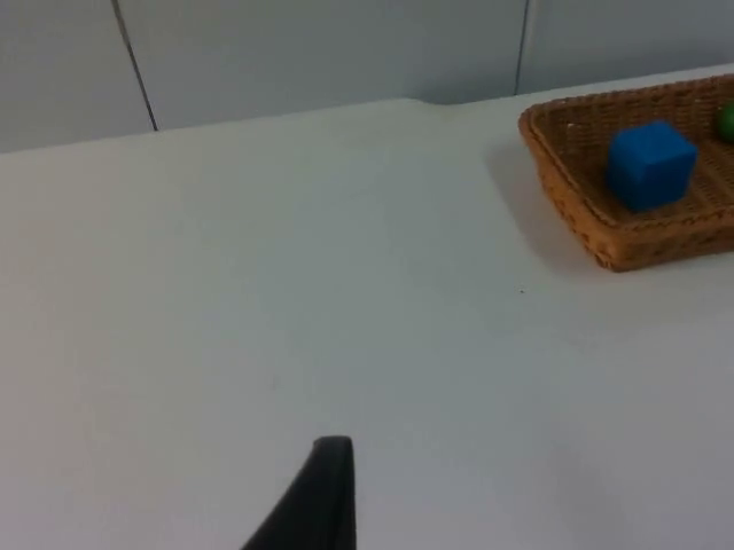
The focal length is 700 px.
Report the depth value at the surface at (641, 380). About 0.510 m.
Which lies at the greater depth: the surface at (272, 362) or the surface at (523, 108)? The surface at (523, 108).
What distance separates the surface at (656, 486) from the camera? About 0.453 m.
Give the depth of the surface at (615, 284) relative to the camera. About 0.576 m.
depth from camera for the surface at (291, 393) About 0.514 m.
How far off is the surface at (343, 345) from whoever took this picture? About 0.543 m.
